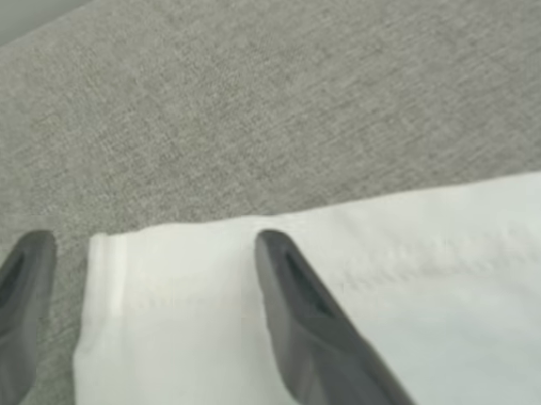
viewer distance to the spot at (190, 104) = 0.148 metres
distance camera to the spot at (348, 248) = 0.125 metres
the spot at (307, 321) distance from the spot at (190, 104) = 0.084 metres
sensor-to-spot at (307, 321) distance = 0.084 metres
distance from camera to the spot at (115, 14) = 0.170 metres
